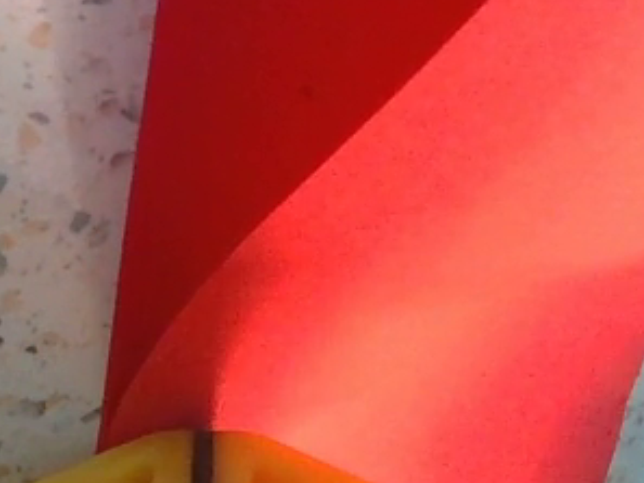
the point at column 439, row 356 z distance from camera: 118 millimetres
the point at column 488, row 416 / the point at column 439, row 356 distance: 20 millimetres
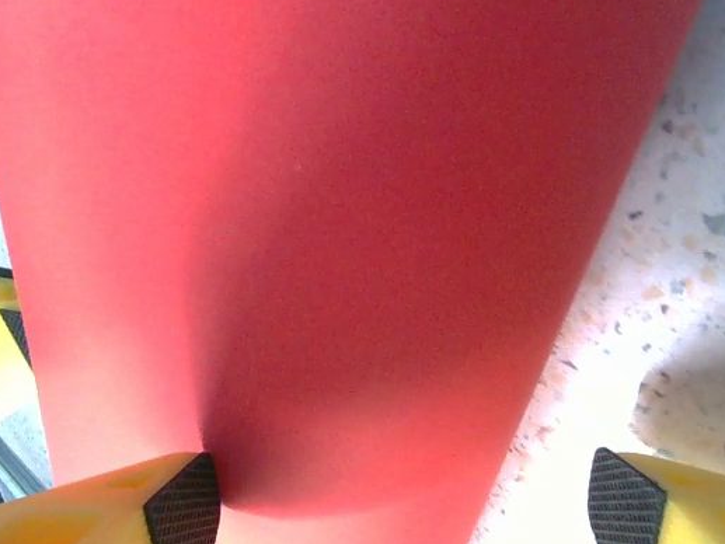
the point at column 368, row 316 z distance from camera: 82 millimetres
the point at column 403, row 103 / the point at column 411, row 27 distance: 9 millimetres
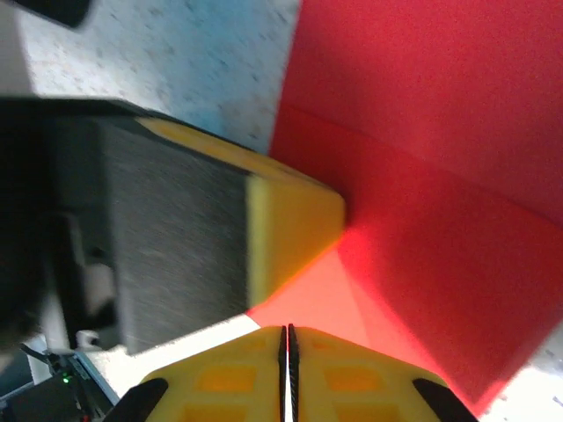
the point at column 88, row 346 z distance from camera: 92 millimetres
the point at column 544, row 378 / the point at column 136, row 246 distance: 104 millimetres
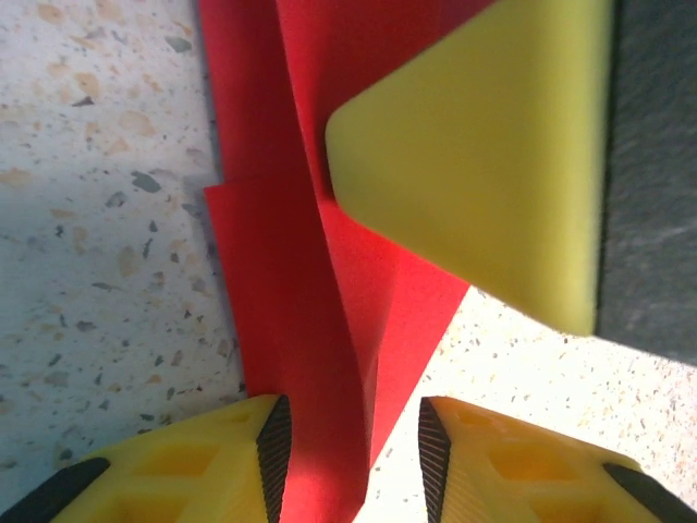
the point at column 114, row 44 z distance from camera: 73 millimetres
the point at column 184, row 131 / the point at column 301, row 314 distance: 41 millimetres
